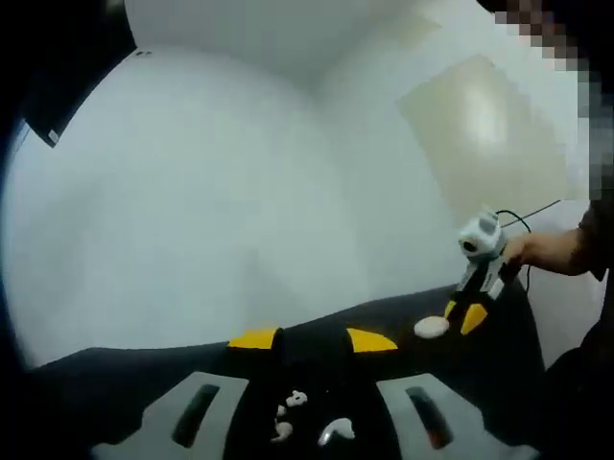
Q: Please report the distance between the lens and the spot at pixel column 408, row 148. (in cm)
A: Seen from the camera, the spot at pixel column 408, row 148 lies at a depth of 79.0 cm.
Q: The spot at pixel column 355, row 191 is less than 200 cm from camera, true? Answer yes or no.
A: yes
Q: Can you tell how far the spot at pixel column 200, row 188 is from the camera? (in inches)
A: The spot at pixel column 200, row 188 has a depth from the camera of 25.0 in.
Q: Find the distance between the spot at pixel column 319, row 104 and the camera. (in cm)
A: Looking through the camera, the spot at pixel column 319, row 104 is about 121.6 cm away.
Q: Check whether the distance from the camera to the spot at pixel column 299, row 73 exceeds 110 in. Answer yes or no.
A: no
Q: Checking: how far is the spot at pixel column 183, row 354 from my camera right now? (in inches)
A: Along the camera's viewing axis, the spot at pixel column 183, row 354 is 14.4 in out.
